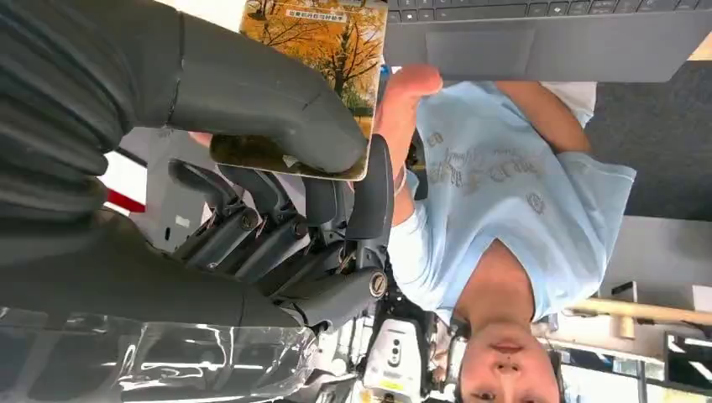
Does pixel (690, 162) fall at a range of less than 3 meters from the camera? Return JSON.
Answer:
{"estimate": true}
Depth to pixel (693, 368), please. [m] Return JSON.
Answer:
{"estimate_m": 1.81}
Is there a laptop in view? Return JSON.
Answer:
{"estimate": true}
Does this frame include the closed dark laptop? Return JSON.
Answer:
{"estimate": false}
